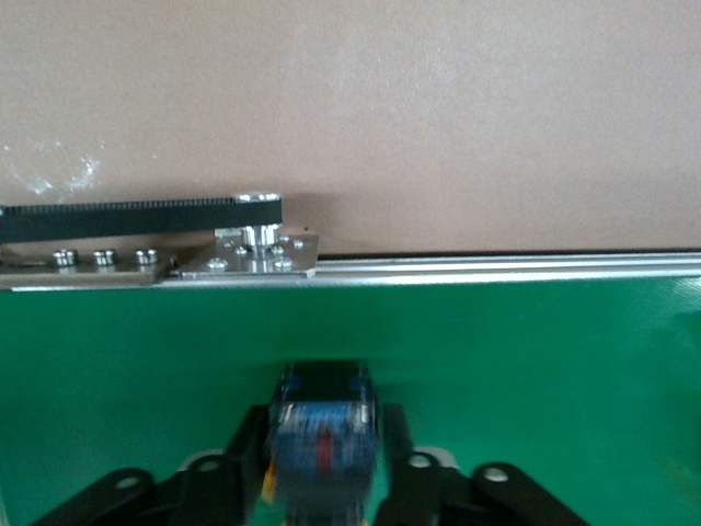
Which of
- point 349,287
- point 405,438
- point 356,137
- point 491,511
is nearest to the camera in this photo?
point 491,511

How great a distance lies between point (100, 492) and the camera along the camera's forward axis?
0.103 metres

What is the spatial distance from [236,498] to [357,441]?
0.038 metres

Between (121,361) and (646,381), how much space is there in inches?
8.16

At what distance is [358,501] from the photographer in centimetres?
13.0

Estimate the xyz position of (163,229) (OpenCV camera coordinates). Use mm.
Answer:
(-74, -15, 164)

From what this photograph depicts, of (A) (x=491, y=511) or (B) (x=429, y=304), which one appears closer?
(A) (x=491, y=511)

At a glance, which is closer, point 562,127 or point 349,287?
point 349,287

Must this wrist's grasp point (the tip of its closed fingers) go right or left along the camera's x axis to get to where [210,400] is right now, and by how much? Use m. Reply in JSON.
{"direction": "left", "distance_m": 0.045}

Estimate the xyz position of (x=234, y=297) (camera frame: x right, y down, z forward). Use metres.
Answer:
(-0.042, 0.011, 0.151)

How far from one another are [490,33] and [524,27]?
0.016 meters

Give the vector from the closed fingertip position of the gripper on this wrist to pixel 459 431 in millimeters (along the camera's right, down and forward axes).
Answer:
(53, 4, 8)

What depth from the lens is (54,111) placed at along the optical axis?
0.629ft

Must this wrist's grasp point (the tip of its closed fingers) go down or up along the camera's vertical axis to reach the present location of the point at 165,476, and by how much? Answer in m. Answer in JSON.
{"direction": "down", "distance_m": 0.022}

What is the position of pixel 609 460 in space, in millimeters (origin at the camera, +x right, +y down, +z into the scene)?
(111, 84, 183)

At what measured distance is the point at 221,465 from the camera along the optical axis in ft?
0.379

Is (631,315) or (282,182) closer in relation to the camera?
(631,315)

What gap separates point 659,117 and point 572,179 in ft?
0.171

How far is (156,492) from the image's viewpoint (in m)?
0.110

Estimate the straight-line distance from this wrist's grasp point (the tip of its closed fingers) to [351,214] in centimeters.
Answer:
10.4

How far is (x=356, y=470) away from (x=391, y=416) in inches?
0.92

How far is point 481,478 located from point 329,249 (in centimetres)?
13.7

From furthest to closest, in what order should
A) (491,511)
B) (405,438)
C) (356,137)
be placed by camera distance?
(356,137) → (405,438) → (491,511)

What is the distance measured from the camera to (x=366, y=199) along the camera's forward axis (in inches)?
8.44

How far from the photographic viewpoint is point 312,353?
0.521 feet

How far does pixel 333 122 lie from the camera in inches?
7.98

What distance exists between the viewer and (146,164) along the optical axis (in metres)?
0.201
